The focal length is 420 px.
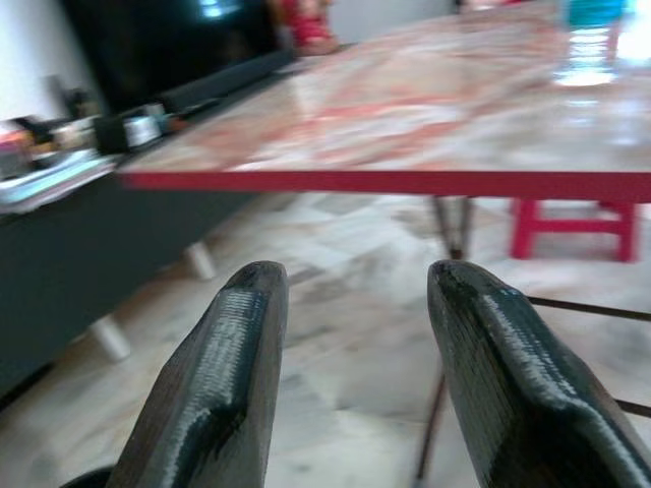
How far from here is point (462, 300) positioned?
0.076 meters

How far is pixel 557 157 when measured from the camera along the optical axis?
0.795 ft

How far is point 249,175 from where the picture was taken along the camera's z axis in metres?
0.341

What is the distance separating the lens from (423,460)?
0.765 m

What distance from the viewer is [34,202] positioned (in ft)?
2.800

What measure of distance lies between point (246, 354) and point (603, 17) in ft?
1.250

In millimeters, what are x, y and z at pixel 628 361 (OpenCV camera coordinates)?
(640, 250, 882)

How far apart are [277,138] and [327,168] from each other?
11.3 centimetres

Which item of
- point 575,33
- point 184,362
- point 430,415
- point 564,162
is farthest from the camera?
point 430,415

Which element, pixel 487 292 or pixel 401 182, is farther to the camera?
pixel 401 182

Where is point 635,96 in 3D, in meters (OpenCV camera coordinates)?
(0.220, -0.106, 0.296)

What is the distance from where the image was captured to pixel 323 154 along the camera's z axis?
33.0cm

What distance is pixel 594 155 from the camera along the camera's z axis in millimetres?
235

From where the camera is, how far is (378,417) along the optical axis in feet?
2.931

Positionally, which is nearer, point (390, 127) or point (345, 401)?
point (390, 127)

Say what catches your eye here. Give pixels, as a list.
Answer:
- red stool (576, 226)

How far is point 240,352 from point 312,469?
2.874 feet

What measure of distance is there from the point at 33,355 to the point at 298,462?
630mm
